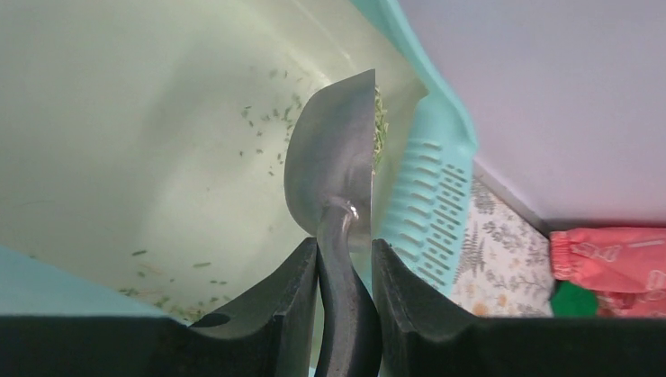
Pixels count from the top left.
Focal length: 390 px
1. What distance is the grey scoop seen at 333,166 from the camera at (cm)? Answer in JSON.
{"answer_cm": 16}
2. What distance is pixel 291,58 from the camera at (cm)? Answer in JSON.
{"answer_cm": 40}
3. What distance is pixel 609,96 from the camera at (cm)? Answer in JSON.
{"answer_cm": 38}
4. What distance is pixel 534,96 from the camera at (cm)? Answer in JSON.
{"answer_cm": 42}
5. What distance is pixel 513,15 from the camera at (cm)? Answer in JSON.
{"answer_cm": 34}
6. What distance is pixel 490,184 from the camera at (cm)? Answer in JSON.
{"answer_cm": 57}
